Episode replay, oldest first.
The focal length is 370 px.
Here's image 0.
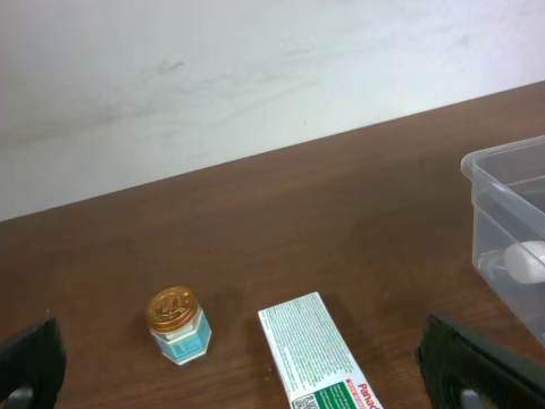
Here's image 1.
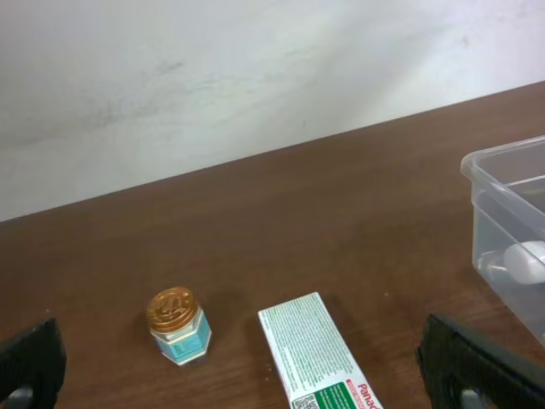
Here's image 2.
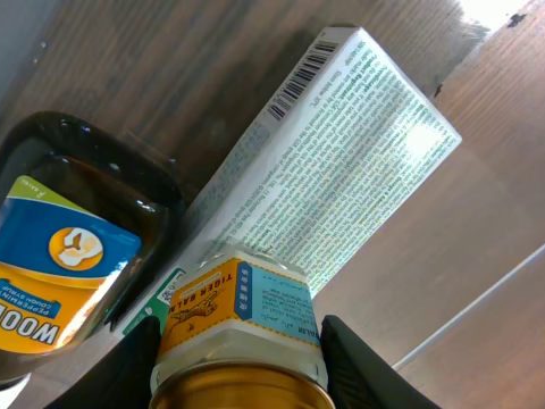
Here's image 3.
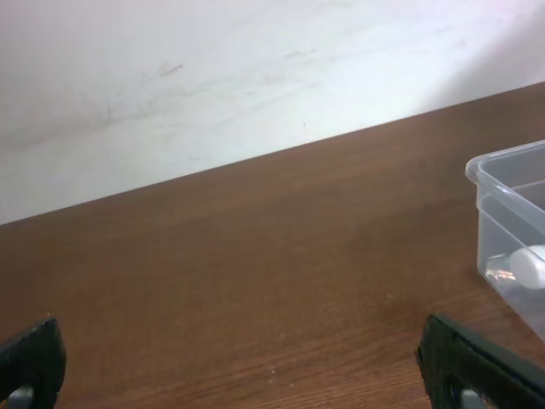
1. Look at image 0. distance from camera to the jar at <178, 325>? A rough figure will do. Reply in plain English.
It's about 27cm away.
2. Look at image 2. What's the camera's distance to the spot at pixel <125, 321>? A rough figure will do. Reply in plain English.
Its depth is about 12cm.
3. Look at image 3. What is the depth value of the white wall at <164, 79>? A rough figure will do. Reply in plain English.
54cm or so.
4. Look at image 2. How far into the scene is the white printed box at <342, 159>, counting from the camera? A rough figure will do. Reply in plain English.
Depth: 11cm.
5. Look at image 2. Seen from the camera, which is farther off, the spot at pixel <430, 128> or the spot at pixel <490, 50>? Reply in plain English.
The spot at pixel <490, 50> is further.
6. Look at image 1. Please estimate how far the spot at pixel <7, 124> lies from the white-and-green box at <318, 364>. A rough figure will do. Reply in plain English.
Roughly 57cm in a straight line.
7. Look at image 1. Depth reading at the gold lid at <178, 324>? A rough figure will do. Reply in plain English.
Its depth is about 27cm.
